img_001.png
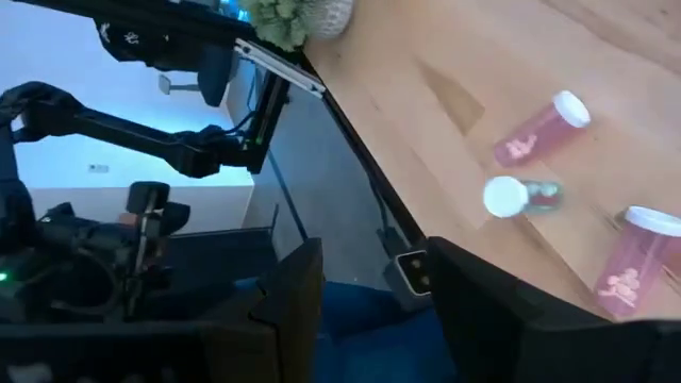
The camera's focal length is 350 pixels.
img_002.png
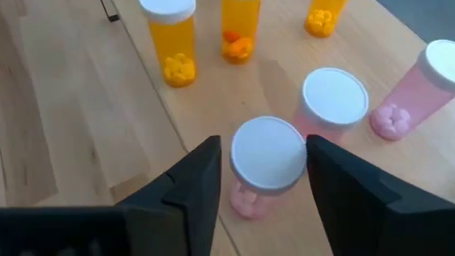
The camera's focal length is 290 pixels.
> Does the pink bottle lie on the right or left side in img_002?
right
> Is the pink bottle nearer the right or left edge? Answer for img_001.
right
